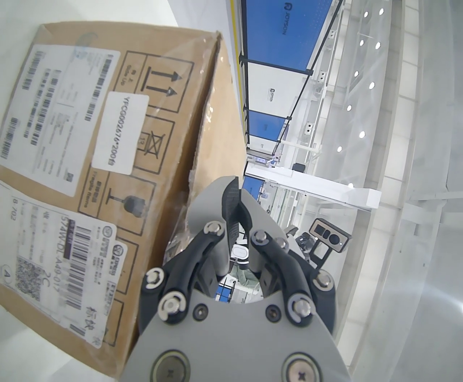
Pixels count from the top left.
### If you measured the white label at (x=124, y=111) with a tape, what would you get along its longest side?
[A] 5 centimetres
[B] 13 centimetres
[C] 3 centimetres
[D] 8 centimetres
[A] 5 centimetres

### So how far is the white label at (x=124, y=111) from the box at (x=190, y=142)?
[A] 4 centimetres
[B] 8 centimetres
[A] 4 centimetres

